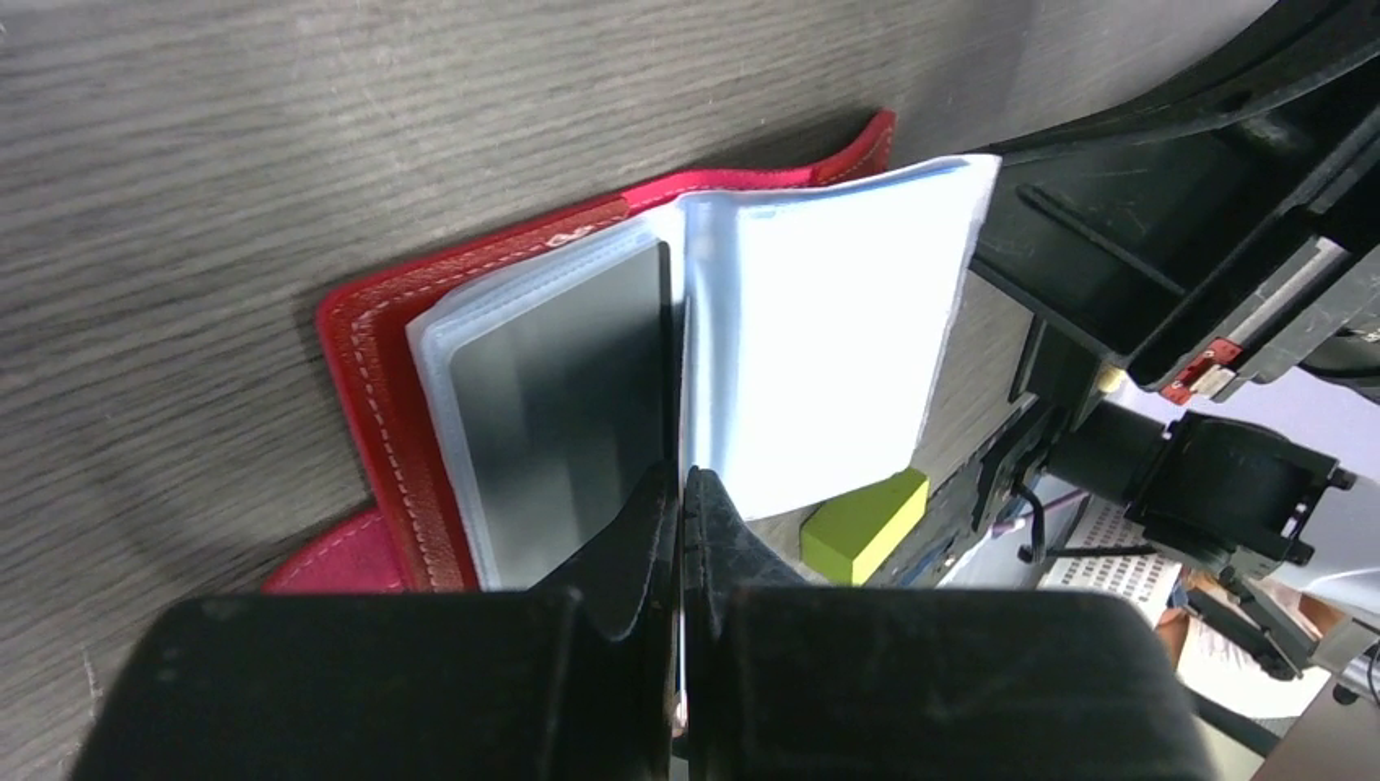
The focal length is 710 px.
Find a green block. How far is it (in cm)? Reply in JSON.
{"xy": [855, 529], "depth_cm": 26.1}
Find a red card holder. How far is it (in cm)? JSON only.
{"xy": [394, 549], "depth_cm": 13.0}
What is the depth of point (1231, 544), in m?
0.39
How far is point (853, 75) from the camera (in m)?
0.17
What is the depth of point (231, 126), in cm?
8.5
